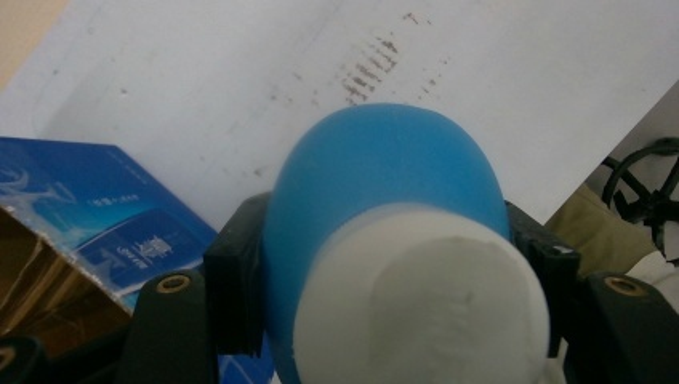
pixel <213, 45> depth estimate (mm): 340
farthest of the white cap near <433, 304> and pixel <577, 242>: pixel <577, 242>
